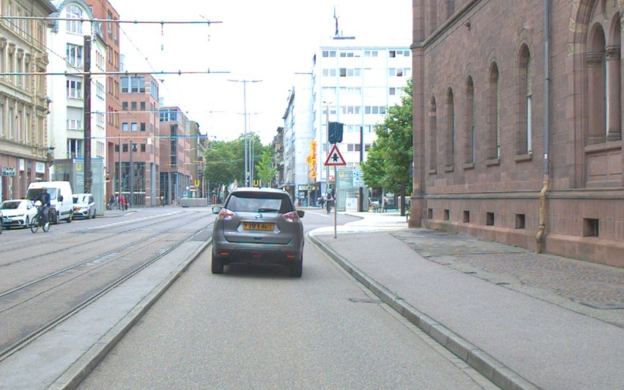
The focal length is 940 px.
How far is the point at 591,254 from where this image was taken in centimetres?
1953

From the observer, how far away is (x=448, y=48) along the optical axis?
3477 centimetres

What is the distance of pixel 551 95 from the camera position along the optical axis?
885 inches

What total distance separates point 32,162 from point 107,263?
52.6 meters

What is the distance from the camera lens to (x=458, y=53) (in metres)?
32.9

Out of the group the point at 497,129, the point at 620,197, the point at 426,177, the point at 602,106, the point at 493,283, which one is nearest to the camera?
the point at 493,283

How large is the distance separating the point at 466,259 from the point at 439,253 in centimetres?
212

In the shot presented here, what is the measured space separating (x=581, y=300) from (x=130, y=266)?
8.96 meters

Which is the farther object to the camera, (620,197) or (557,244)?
(557,244)

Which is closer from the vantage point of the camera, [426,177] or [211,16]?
[211,16]

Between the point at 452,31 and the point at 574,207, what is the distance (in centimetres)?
1429

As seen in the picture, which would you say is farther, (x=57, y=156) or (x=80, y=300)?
(x=57, y=156)

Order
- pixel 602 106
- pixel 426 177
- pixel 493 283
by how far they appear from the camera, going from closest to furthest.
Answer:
1. pixel 493 283
2. pixel 602 106
3. pixel 426 177

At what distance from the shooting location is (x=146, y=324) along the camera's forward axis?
34.2 feet

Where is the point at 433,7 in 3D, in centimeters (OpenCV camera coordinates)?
(485, -713, 3803)

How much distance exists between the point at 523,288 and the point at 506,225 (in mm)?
12482

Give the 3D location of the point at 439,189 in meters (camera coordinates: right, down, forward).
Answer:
(4.84, -0.21, 36.05)

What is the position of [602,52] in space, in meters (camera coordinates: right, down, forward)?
(6.27, -2.95, 20.71)

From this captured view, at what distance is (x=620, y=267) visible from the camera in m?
16.8

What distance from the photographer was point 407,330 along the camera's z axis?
10822 millimetres

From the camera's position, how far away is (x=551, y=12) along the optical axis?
22.6 meters

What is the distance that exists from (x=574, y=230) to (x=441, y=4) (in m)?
17.2

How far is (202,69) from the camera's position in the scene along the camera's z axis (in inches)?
1333
